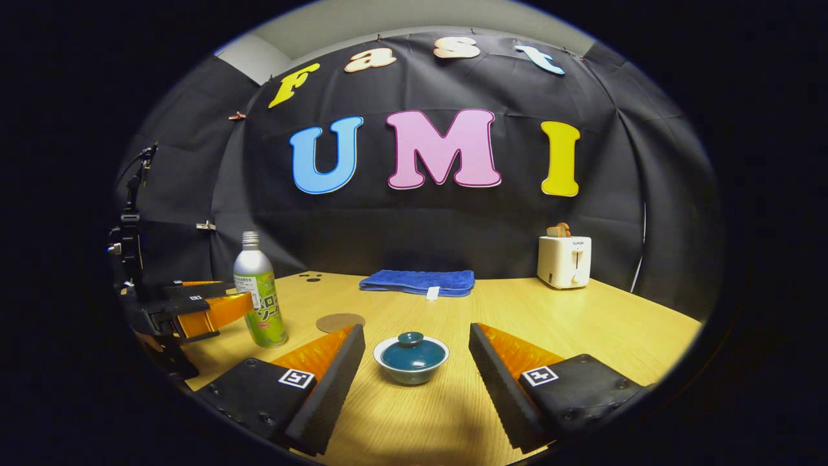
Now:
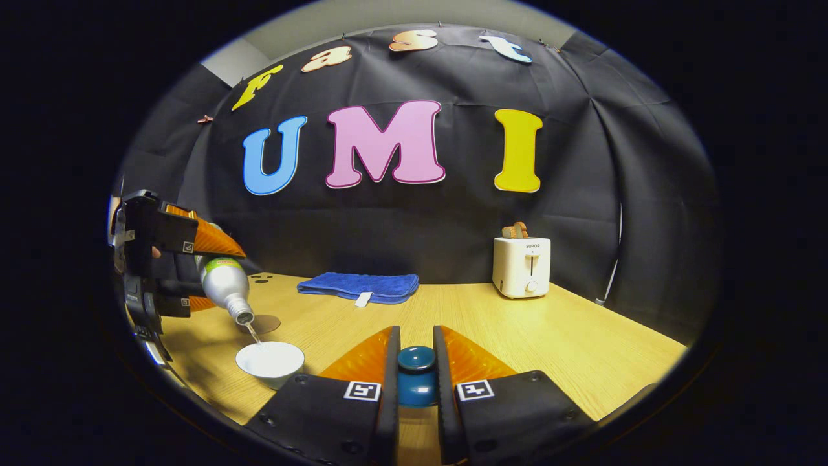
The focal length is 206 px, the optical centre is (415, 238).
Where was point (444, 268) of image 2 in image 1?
[496, 265]
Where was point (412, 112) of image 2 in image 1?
[469, 121]
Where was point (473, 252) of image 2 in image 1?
[520, 250]
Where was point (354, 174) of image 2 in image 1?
[417, 176]
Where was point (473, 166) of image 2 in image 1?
[523, 171]
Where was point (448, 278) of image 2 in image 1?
[499, 274]
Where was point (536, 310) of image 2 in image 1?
[583, 299]
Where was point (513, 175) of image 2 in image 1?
[557, 181]
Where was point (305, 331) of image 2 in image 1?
[396, 325]
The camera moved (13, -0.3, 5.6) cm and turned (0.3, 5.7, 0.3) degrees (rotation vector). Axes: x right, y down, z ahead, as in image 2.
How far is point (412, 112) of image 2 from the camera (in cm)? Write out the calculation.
Match in image 1: (469, 121)
Lens distortion: too large to triangulate
Depth ~ 54.0 cm
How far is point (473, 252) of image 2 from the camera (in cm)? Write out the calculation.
Match in image 1: (520, 250)
Lens distortion: too large to triangulate
Depth ~ 65.4 cm
